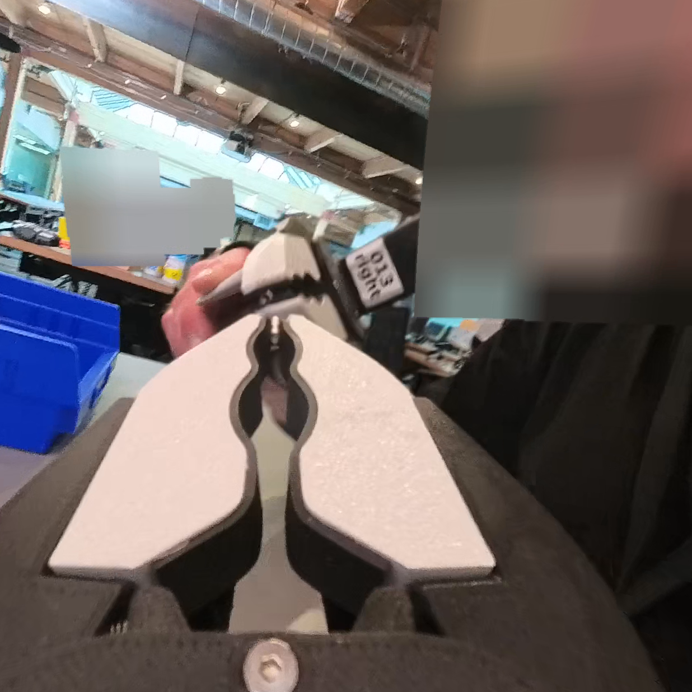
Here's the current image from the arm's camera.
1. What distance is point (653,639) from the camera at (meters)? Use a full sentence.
The depth of point (653,639) is 0.275 meters.
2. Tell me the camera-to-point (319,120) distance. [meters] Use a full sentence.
Point (319,120) lies at roughly 4.355 meters from the camera.
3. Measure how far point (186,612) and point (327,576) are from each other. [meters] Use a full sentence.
A straight line from point (186,612) to point (327,576) would be 0.023 meters long.
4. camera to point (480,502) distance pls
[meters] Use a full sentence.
Point (480,502) has a depth from the camera of 0.076 meters.
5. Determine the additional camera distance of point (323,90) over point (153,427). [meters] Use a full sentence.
The depth gap between point (153,427) and the farther point (323,90) is 4.153 meters.
